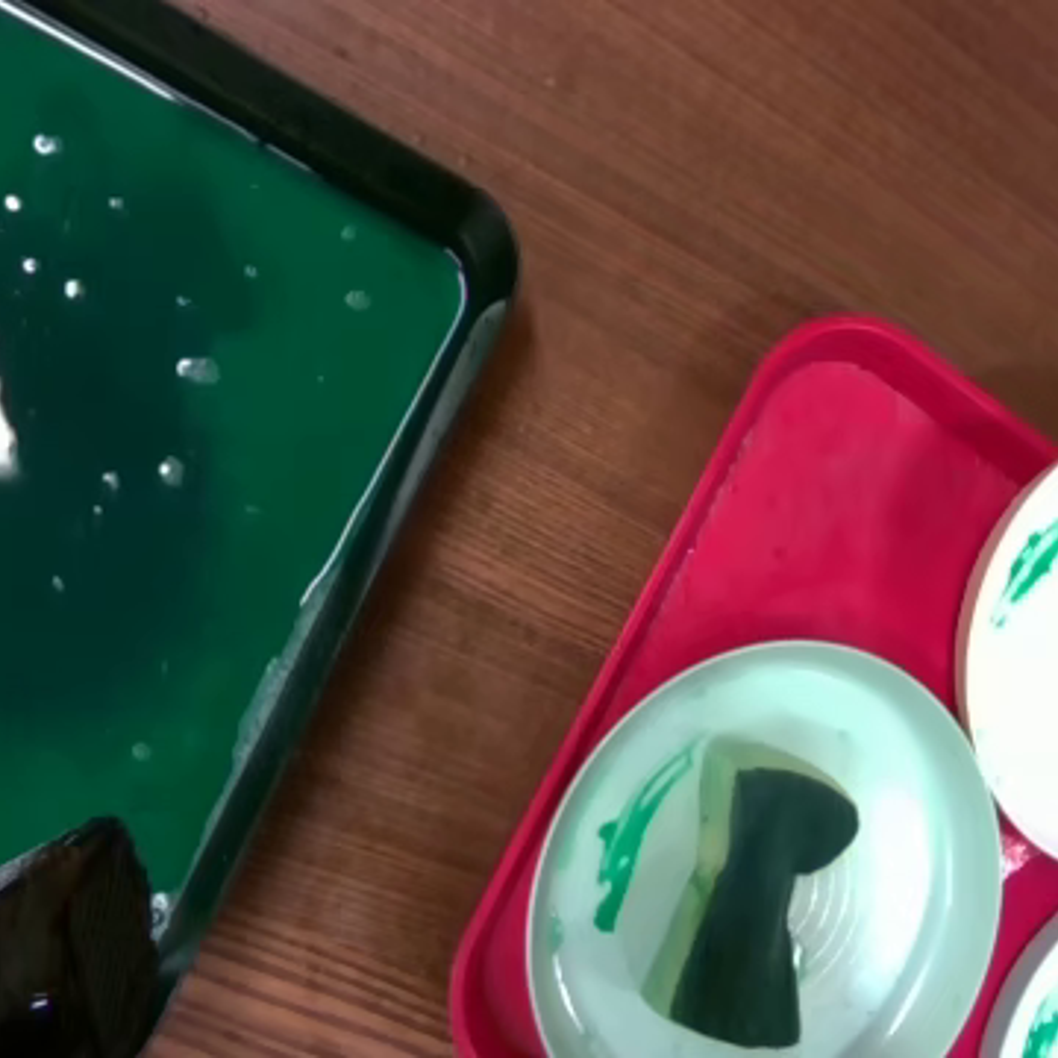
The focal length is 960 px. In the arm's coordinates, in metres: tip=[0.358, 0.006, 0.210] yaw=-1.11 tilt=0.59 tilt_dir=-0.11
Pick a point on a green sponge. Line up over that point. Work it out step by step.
Green sponge: pixel (777, 809)
Where the gripper would land: (388, 655)
Offset right in the image ≈ 0.125 m
Offset up in the image ≈ -0.052 m
Image right, in the arm's axes = (cos(yaw), sin(yaw)) = (cos(-1.11), sin(-1.11)) = (0.445, -0.896)
Image up, in the arm's axes = (-sin(yaw), cos(yaw)) = (0.896, 0.445)
Move = offset right × image right + offset up × image up = 0.125 × (0.445, -0.896) + (-0.052) × (0.896, 0.445) = (0.009, -0.135) m
Target = tip + move = (0.358, 0.006) + (0.009, -0.135) = (0.367, -0.129) m
Length of the move = √(0.009² + (-0.135)²) = 0.135 m
Already lined up (within 0.02 m)? 0.135 ≥ 0.02, so no
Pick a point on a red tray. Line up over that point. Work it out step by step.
Red tray: pixel (874, 459)
Where the gripper would land: (388, 655)
Offset right in the image ≈ 0.178 m
Offset up in the image ≈ 0.070 m
Image right, in the arm's axes = (cos(yaw), sin(yaw)) = (cos(-1.11), sin(-1.11)) = (0.445, -0.896)
Image up, in the arm's axes = (-sin(yaw), cos(yaw)) = (0.896, 0.445)
Move = offset right × image right + offset up × image up = 0.178 × (0.445, -0.896) + 0.070 × (0.896, 0.445) = (0.142, -0.128) m
Target = tip + move = (0.358, 0.006) + (0.142, -0.128) = (0.500, -0.122) m
Length of the move = √(0.142² + (-0.128)²) = 0.191 m
Already lined up (within 0.02 m)? 0.191 ≥ 0.02, so no
